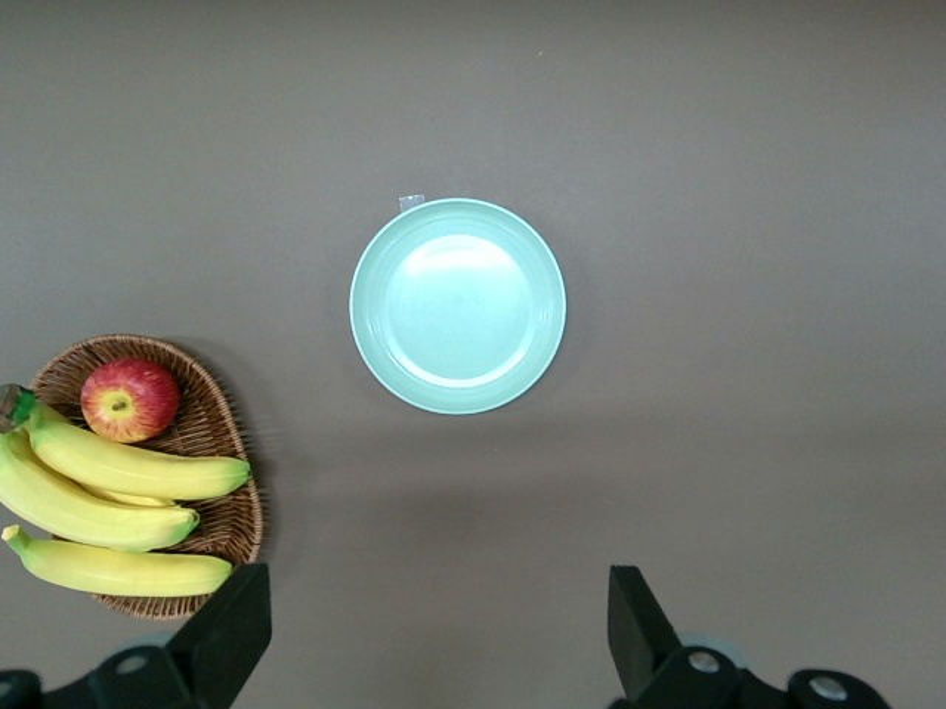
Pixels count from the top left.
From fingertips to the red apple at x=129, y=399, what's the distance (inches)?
17.6 in
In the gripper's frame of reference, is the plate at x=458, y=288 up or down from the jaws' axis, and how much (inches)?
up: 3.8 in
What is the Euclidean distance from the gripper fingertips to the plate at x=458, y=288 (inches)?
15.7 in
